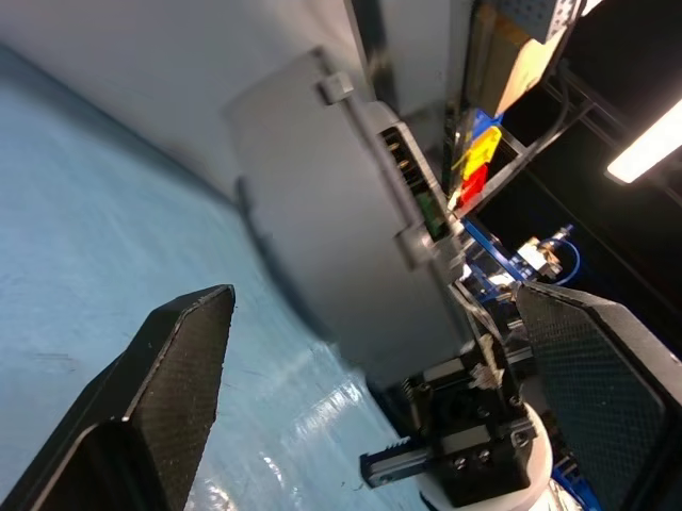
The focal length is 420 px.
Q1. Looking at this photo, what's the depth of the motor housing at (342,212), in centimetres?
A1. Maybe 9.1 centimetres.

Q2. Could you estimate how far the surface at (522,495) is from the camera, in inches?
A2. About 6.4 inches.

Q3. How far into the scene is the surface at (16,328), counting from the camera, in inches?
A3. Depth: 8.2 inches.

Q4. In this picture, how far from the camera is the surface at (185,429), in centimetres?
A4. 7.4 centimetres or so.

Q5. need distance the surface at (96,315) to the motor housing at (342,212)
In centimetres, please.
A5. They're about 23.9 centimetres apart.

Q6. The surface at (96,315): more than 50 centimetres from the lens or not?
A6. no

